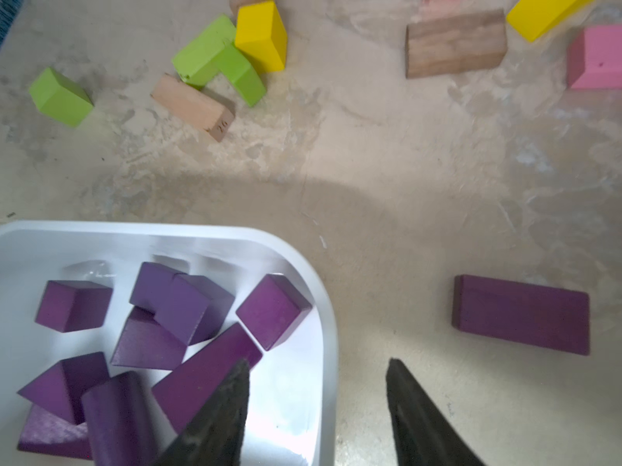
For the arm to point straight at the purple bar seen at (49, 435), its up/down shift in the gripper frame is 11 cm down.
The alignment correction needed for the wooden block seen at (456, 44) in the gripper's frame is 9 cm right and 11 cm up.
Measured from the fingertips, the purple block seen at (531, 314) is 12 cm away.
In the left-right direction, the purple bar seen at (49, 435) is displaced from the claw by 18 cm left.
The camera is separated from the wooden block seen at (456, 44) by 17 cm.
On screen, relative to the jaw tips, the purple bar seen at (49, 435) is lower.
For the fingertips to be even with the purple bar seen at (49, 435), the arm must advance 4 cm.
